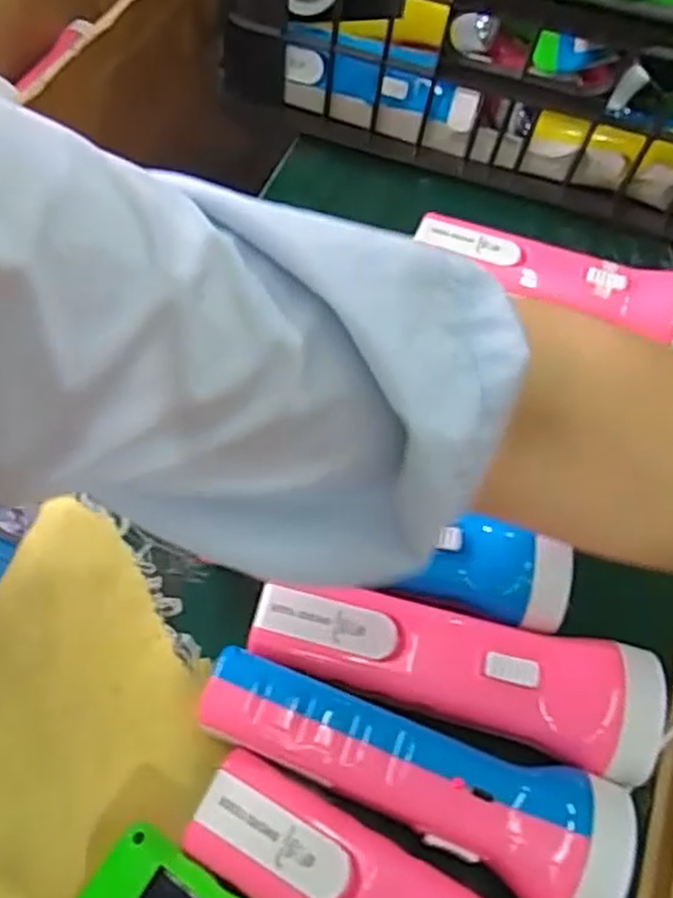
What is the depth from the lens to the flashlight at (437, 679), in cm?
31.8
